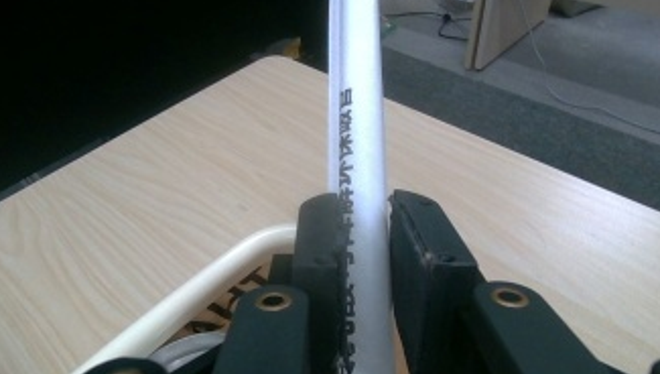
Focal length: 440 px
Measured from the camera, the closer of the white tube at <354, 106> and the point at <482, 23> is the white tube at <354, 106>.
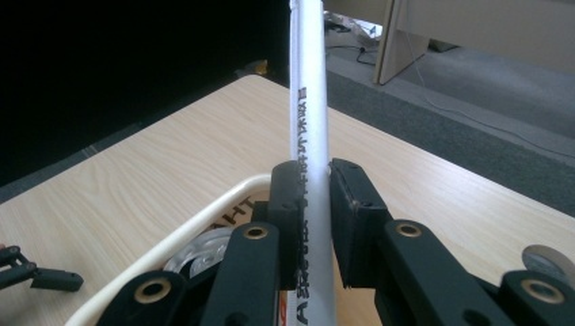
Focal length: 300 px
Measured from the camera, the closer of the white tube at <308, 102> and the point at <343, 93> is the white tube at <308, 102>.
